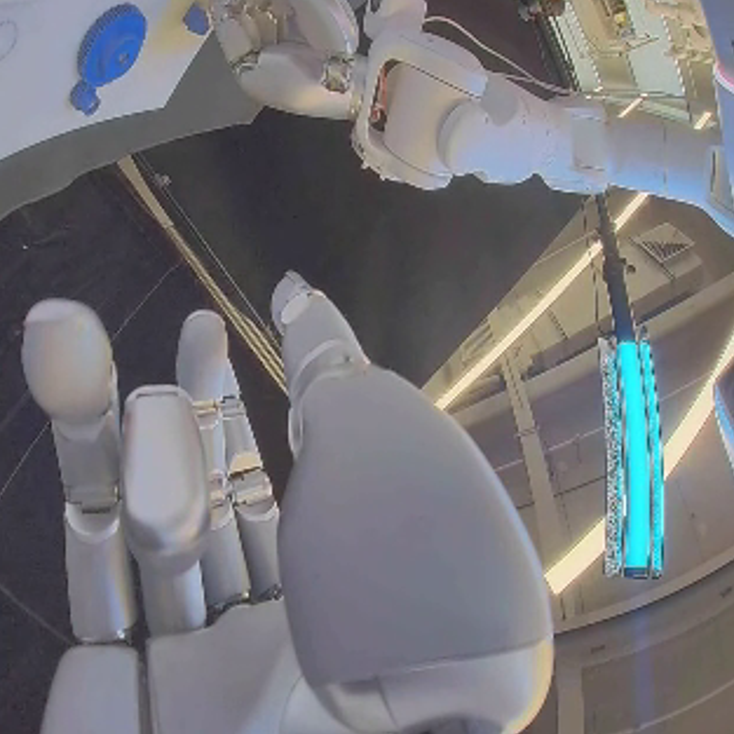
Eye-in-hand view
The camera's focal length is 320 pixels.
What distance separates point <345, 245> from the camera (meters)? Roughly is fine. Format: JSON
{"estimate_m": 1.26}

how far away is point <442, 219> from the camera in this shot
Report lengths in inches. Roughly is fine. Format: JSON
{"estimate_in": 52}

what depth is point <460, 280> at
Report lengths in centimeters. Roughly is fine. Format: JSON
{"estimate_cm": 144}

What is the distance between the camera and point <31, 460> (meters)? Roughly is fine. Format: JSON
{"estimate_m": 0.41}

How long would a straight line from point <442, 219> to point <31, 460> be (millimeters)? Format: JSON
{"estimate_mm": 1524}

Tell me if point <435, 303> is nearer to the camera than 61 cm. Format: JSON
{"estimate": false}

